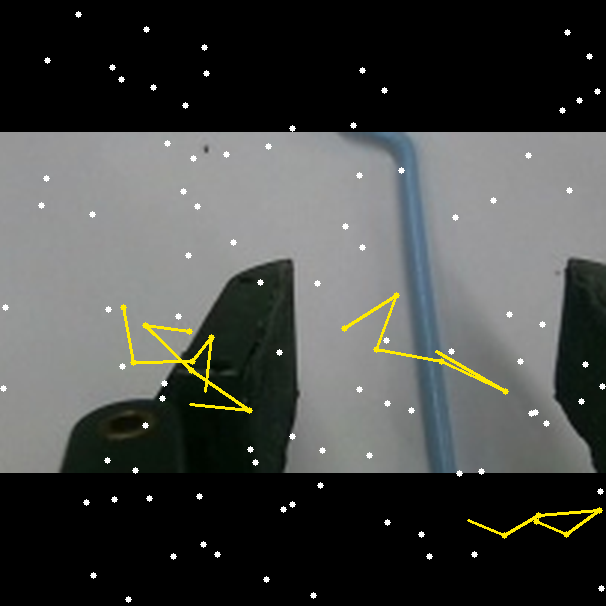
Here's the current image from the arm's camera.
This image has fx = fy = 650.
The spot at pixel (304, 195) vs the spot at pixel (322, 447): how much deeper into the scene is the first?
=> About 21 mm.
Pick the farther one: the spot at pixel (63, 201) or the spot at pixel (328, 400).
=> The farther one is the spot at pixel (63, 201).
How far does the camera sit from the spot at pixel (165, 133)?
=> Maybe 162 mm.
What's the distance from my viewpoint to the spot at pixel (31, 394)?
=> Around 143 mm.
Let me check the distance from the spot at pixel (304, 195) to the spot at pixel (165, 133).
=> approx 40 mm
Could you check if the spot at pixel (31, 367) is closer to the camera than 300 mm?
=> Yes.
